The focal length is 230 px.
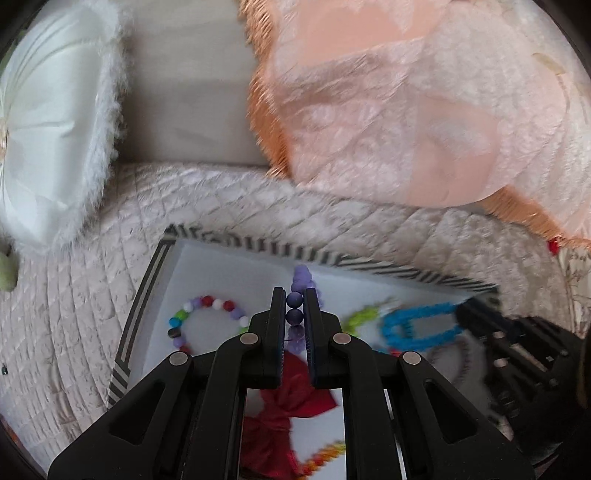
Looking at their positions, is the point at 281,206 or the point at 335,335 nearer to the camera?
the point at 335,335

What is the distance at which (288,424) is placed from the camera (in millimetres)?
118

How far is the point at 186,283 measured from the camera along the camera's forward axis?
187mm

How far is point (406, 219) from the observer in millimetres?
252

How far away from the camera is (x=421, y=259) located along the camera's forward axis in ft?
0.722

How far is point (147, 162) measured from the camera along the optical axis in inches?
11.86

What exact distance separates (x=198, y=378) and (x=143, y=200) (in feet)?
0.863

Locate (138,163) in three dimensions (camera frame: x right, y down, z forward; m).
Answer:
(-0.255, -0.131, 0.299)

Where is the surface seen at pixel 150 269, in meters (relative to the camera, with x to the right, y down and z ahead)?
(-0.114, 0.022, 0.157)

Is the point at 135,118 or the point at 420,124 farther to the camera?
the point at 135,118

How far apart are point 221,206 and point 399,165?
0.206 m

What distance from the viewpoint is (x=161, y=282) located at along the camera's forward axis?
173 mm

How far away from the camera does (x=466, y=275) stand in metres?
0.211

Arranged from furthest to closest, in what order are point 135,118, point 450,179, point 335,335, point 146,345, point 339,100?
point 135,118 > point 450,179 > point 339,100 > point 146,345 > point 335,335

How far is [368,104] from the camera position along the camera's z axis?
17.5cm

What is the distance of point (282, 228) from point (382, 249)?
0.107 metres

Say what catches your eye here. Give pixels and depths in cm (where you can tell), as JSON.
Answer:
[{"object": "purple bead bracelet", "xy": [296, 312]}, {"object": "round white cushion", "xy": [48, 122]}, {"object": "blue bracelet", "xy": [417, 327]}, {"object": "orange chain", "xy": [325, 458]}, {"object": "multicoloured bead bracelet", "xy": [207, 321]}, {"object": "tray", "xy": [148, 292], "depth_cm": 15.6}]

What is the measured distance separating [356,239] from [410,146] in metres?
0.121
